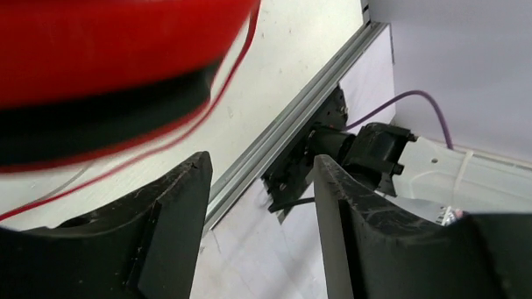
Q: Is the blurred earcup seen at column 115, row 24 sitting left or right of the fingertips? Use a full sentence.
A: To grasp the blurred earcup seen at column 115, row 24, the jaws have to slide left.
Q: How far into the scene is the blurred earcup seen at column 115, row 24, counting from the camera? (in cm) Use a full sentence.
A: Looking through the camera, the blurred earcup seen at column 115, row 24 is about 4.2 centimetres away.
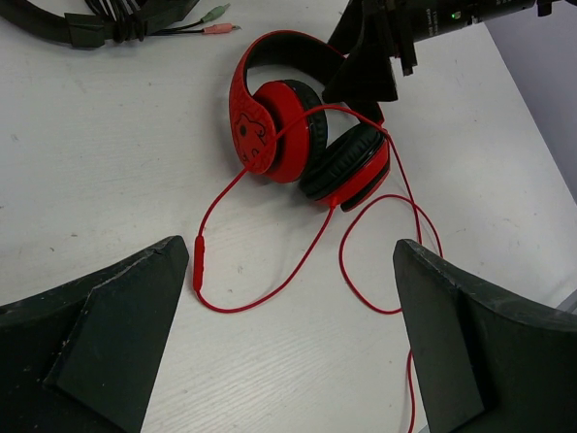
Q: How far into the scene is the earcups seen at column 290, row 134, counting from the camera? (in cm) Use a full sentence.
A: Looking through the camera, the earcups seen at column 290, row 134 is about 30.0 centimetres away.
